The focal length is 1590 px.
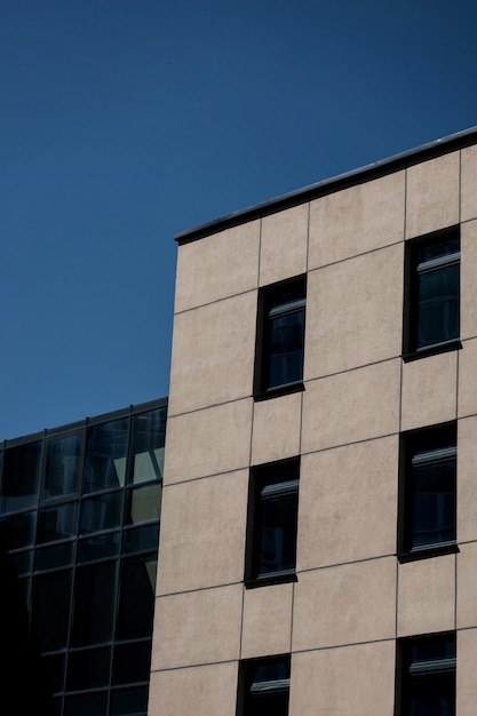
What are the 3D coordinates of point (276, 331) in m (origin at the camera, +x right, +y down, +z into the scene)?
(0.70, -0.50, 29.59)

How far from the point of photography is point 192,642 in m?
28.1

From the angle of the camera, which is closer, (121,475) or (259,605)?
(259,605)

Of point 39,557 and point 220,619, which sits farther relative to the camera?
point 39,557

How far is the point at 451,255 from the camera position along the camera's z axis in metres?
27.3

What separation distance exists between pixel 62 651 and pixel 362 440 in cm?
851

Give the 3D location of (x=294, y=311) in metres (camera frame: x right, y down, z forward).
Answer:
(1.04, -0.86, 29.33)

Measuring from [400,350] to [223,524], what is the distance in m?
4.58

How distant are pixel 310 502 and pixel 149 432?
569 centimetres

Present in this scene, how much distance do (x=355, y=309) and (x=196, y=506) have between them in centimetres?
470

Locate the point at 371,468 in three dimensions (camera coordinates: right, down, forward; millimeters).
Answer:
(2241, 1865, 26797)

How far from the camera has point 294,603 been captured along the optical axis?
26969mm

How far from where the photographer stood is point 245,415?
2906 centimetres

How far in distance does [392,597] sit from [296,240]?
7.38 m

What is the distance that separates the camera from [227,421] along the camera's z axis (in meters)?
29.3

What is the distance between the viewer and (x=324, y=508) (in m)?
27.2

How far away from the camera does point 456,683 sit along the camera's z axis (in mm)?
24469

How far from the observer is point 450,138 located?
27672mm

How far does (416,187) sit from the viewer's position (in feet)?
92.0

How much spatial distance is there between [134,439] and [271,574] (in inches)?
231
